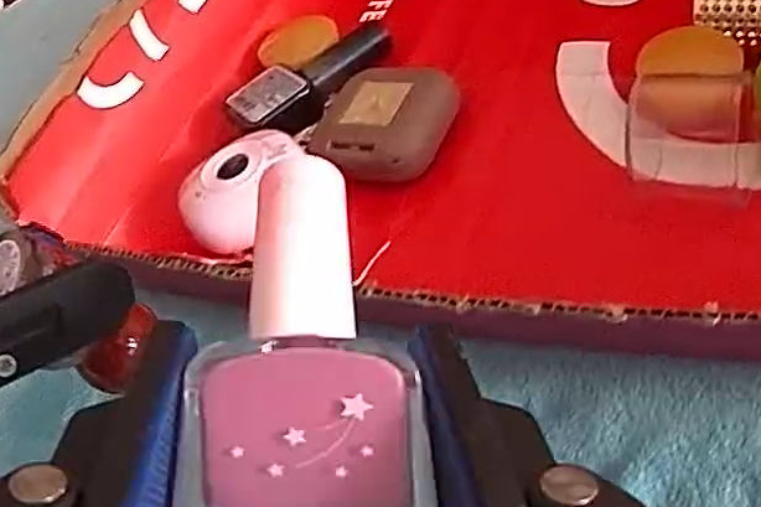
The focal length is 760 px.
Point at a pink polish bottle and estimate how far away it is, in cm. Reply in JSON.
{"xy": [306, 467], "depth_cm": 9.3}
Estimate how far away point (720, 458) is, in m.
0.153
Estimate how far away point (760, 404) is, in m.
0.157
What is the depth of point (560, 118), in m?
0.258
